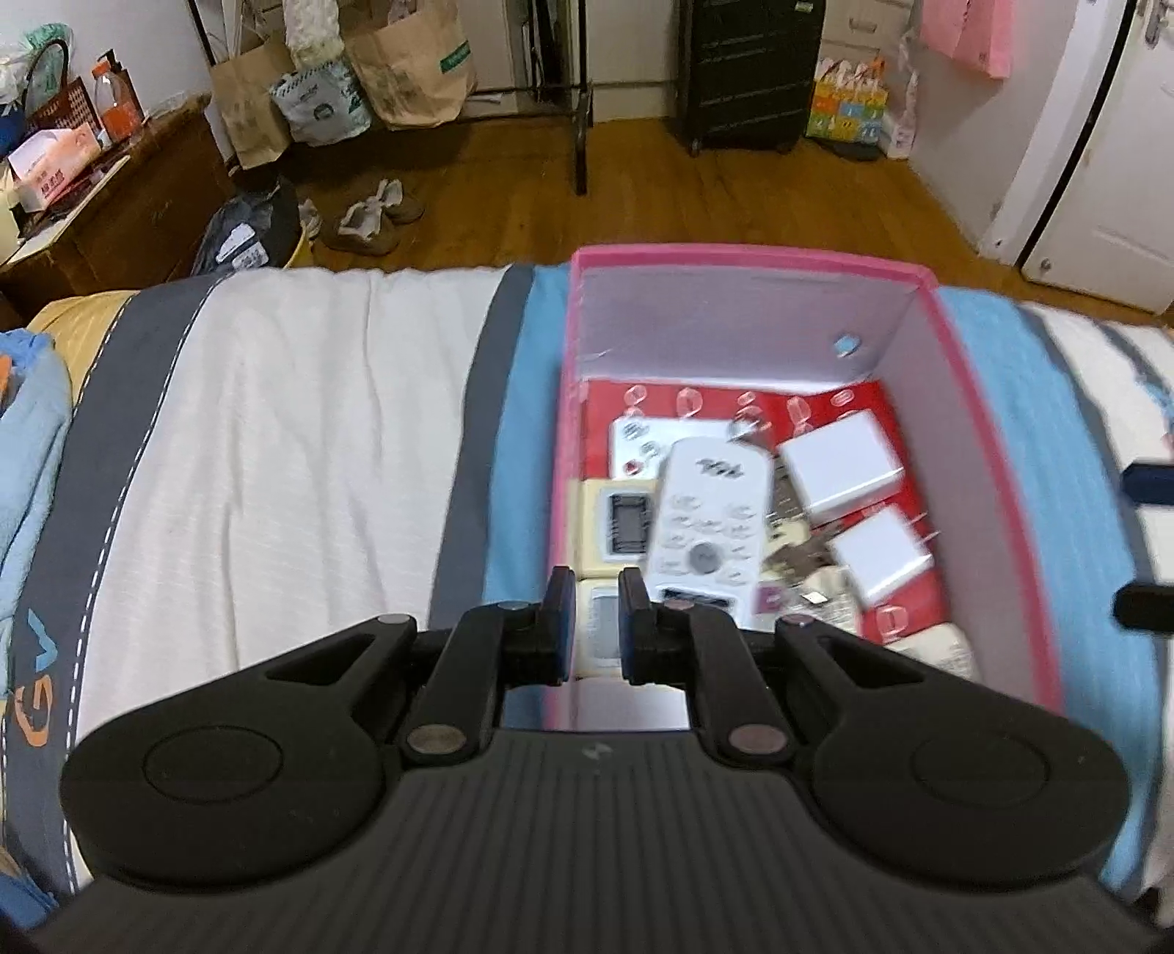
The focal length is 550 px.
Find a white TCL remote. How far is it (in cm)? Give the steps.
Pixel: (706, 548)
Edge pixels: (655, 521), (764, 538)
Apparent size = sqrt((764 - 655)^2 + (538 - 521)^2) = 110 px
Real size: about 5.5 cm
Distance from the camera = focal length * real size / apparent size = 550 * 5.5 / 110 = 27.5 cm
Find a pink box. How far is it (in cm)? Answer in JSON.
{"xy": [735, 316], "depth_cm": 29.8}
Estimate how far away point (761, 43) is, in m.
1.012
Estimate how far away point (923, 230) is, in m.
1.162
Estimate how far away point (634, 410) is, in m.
0.319
